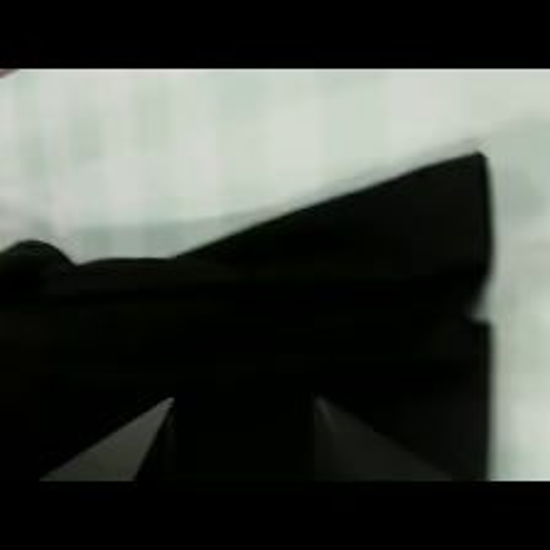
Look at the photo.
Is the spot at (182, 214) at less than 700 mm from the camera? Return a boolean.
true
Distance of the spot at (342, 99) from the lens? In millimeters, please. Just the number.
313
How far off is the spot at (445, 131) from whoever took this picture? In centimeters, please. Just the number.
28.2
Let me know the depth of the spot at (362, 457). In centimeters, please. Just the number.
14.5
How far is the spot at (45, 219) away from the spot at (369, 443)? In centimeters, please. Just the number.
43.1
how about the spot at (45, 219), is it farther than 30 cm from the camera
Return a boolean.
true
